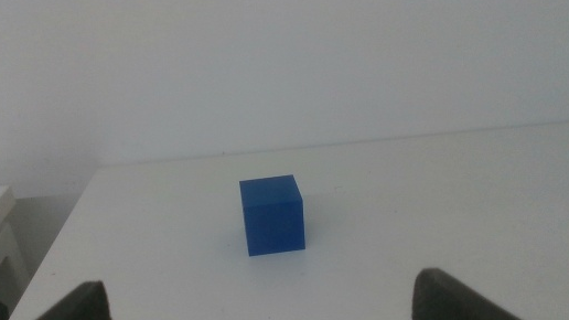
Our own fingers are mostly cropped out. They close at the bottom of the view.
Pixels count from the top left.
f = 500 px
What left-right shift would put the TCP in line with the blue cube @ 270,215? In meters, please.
0.015 m to the right
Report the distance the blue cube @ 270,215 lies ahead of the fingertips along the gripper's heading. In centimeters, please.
28.1 cm
